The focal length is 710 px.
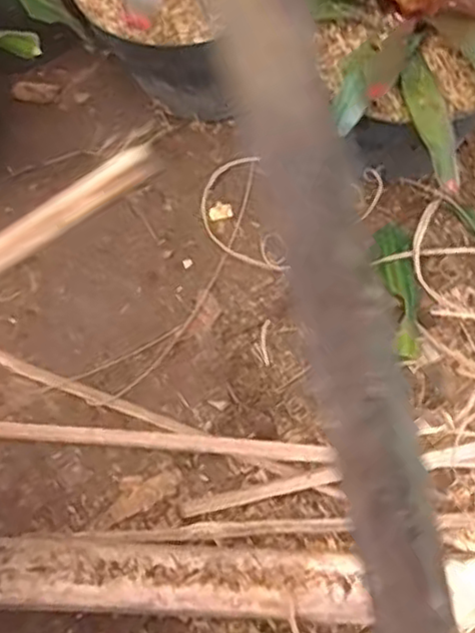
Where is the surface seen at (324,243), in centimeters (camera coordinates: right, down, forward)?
(2.2, -1.8, 17.9)

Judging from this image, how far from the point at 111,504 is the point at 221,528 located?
0.335 ft

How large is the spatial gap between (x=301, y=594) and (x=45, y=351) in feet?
1.022

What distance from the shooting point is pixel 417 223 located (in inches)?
26.31

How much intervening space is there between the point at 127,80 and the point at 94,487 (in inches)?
17.04

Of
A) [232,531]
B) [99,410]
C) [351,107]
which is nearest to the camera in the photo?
[351,107]

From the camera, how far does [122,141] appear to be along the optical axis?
74.1 cm

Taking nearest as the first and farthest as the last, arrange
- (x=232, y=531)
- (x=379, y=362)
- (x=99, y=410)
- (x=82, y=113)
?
(x=379, y=362) < (x=232, y=531) < (x=99, y=410) < (x=82, y=113)

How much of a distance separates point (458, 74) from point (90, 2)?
0.324 metres

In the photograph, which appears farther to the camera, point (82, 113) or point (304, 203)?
point (82, 113)

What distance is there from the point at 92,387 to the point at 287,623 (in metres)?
0.255

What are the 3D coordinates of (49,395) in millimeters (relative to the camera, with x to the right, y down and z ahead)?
(-168, 69, 655)

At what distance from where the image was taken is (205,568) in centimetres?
58.2

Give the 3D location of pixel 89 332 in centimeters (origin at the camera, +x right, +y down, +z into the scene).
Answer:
(-13.9, 1.4, 68.2)

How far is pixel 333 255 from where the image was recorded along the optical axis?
0.595ft

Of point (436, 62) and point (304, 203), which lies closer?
point (304, 203)

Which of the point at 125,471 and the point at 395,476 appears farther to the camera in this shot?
the point at 125,471

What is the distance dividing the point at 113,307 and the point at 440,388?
0.310m

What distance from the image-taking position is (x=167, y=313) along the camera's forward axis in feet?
2.227

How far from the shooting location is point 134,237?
0.705 m

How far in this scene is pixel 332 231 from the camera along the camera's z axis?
0.592ft

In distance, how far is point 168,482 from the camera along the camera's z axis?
0.628 metres

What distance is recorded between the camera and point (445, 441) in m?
0.592
